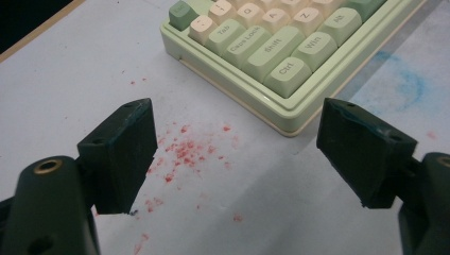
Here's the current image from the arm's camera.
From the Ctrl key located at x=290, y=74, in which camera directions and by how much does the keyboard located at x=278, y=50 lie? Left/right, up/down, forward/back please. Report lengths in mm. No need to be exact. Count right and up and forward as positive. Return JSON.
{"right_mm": -4, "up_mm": 17, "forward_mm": 10}
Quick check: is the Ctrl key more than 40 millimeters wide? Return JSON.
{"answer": false}
